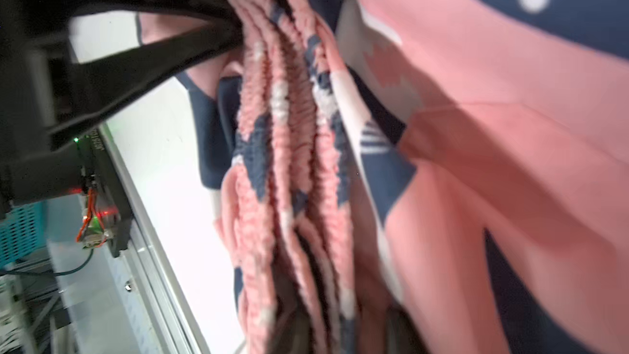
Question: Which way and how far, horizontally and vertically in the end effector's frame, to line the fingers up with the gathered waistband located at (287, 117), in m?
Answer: left: 0.015 m, up: 0.054 m

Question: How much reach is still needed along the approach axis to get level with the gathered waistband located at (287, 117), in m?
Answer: 0.020 m

